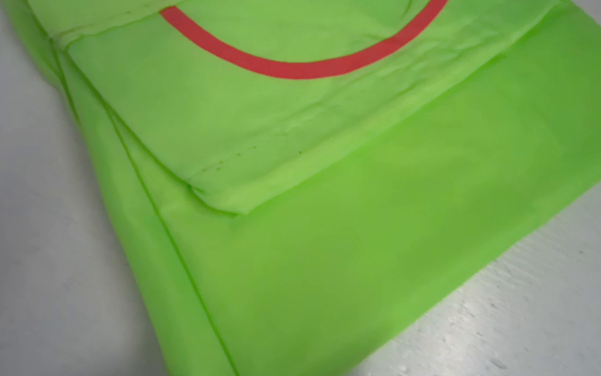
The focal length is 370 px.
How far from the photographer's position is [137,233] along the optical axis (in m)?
0.110

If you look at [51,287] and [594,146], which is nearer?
[51,287]

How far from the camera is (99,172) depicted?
113mm

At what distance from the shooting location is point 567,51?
17.2cm

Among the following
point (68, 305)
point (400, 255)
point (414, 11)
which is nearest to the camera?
point (68, 305)

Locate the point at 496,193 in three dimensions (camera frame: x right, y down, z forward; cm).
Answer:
(7.3, 0.1, 14.6)

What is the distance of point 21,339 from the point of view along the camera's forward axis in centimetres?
10.5

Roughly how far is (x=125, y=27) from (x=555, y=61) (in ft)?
0.587

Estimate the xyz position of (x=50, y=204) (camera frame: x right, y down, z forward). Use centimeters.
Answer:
(-8.4, 0.5, 11.5)

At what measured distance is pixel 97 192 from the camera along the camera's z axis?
0.393ft

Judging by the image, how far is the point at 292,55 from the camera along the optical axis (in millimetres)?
137

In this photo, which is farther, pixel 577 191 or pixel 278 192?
pixel 577 191

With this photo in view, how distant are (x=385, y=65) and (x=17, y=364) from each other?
15.5cm

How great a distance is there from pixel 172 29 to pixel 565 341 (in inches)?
7.12

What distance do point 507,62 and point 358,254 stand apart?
0.105 meters

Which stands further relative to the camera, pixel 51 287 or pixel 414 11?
pixel 414 11

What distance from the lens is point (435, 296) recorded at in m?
0.131

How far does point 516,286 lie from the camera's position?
5.93 inches

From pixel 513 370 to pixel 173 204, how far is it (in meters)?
0.130

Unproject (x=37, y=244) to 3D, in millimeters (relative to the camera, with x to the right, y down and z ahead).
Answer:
(-85, 17, 112)

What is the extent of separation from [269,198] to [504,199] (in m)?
0.089

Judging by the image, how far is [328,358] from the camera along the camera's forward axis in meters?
0.116

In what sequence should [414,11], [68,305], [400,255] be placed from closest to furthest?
[68,305]
[400,255]
[414,11]
